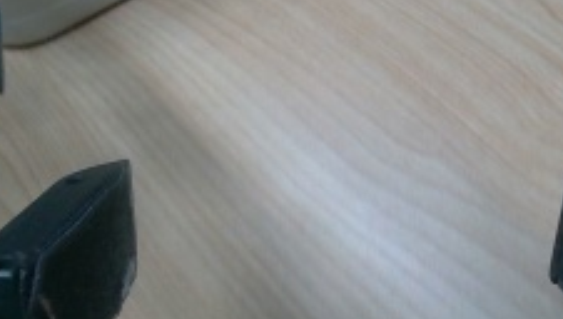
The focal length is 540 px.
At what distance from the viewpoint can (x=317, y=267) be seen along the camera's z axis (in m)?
0.164

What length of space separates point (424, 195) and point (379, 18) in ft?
0.307

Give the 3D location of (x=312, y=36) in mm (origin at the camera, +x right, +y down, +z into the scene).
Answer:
(13, -53, 232)

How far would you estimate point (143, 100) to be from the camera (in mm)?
222

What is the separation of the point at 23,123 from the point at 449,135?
0.169 meters

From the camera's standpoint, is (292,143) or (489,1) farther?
(489,1)

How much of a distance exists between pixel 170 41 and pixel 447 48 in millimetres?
120

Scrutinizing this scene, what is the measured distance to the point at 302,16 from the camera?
0.794ft

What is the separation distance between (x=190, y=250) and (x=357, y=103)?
82 millimetres

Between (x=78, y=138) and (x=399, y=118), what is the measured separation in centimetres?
12.4

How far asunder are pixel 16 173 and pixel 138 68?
0.066m

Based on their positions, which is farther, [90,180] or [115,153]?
[115,153]

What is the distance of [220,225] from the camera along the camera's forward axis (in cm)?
17.9

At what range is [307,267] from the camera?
0.541 ft

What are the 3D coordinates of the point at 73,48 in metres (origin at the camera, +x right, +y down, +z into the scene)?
(-0.095, -0.051, 0.251)

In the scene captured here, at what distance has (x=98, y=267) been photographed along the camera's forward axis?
0.080 metres

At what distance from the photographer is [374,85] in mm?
209

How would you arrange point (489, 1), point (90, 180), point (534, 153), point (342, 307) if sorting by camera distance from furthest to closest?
point (489, 1)
point (534, 153)
point (342, 307)
point (90, 180)

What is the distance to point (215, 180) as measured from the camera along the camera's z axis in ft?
0.627

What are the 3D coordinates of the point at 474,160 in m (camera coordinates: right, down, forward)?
(0.065, 0.000, 0.180)

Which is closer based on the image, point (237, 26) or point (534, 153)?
point (534, 153)

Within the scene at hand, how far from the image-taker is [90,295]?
7.7 centimetres

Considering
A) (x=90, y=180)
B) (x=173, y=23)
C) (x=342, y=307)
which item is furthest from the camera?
(x=173, y=23)
